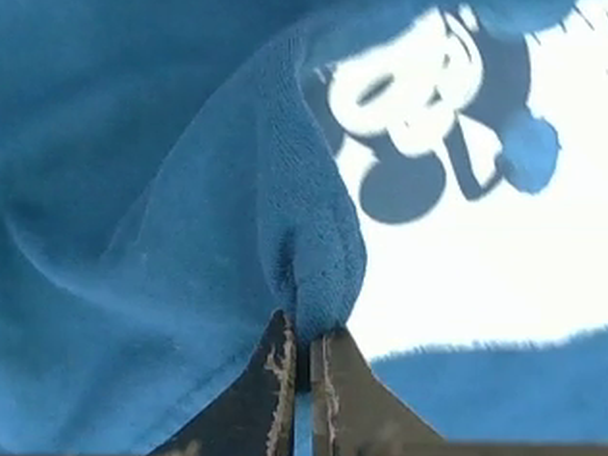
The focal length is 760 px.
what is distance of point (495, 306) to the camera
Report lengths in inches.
9.1
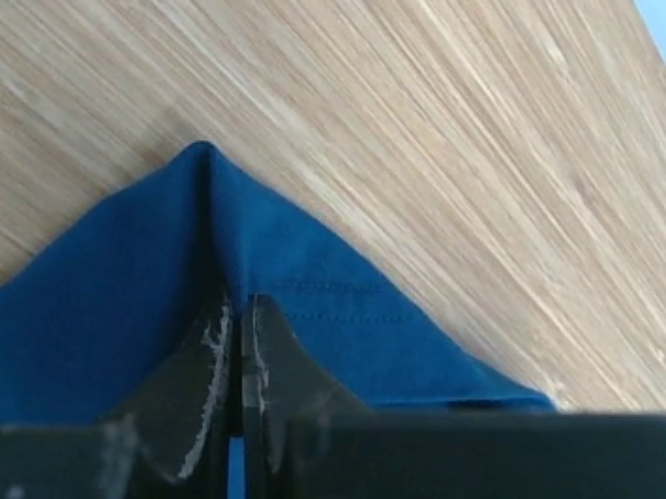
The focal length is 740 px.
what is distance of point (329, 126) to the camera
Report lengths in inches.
6.4
